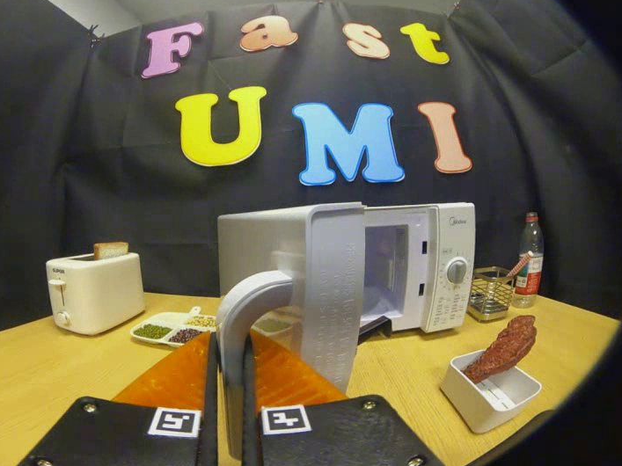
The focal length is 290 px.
From the camera, how far is the white toaster near [95, 291] (centimetres)?
Answer:
37.8 cm
What's the z-distance of the spot at pixel [25, 188] from the camera (centimetres)?
Answer:
56.0 cm
Please tell me the depth of the divided tray near [173, 328] as seen from the camera. (Unit: centimetres)
Answer:
43.3 cm
What's the depth of the boxy white microwave near [415, 265] in this frame (centimetres)?
Answer:
42.6 cm
Would you say the spot at pixel [228, 208] lies more than 30 cm from where the camera is?
Answer:
Yep
Between the boxy white microwave near [415, 265] and the white toaster near [95, 291], how far is it (centimetres)?
Answer:
52.5 cm
So which is further, the spot at pixel [129, 173] or the spot at pixel [271, 354]?
Answer:
The spot at pixel [129, 173]
